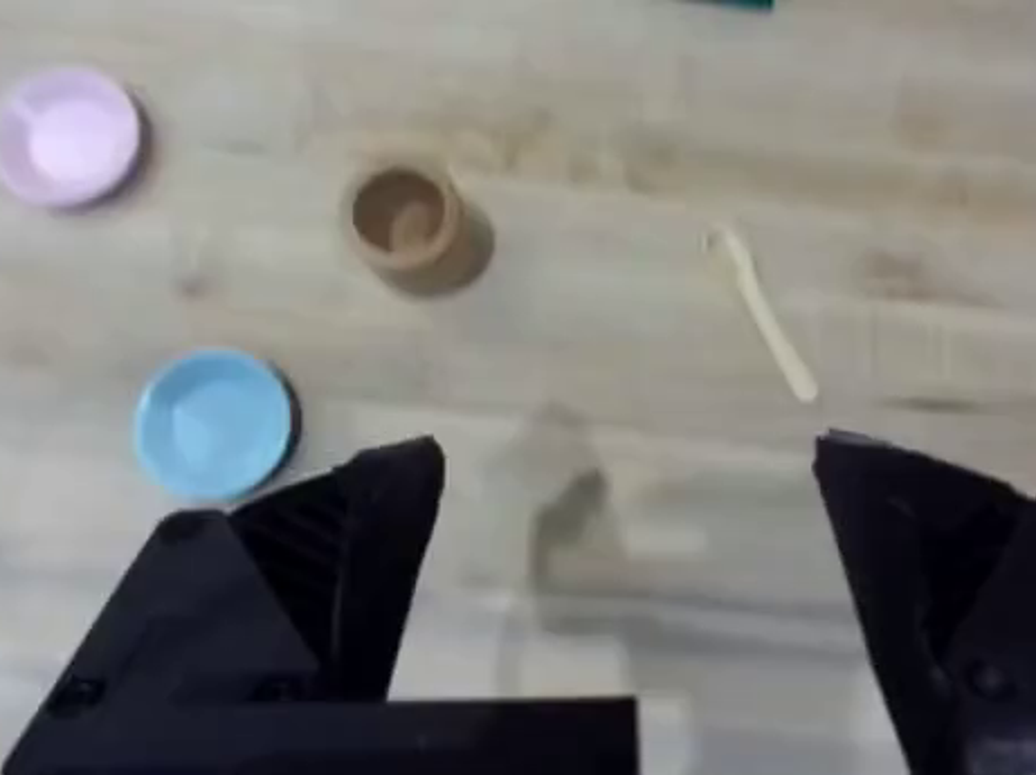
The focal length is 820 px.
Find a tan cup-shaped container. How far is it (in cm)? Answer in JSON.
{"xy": [405, 219], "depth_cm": 43.7}
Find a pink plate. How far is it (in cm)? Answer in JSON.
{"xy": [66, 135], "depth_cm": 44.8}
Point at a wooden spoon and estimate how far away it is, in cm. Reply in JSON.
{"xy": [762, 315], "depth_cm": 44.7}
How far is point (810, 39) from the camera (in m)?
0.480
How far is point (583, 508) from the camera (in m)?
0.433
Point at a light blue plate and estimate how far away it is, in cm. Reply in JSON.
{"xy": [214, 421], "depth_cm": 42.8}
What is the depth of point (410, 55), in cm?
46.8
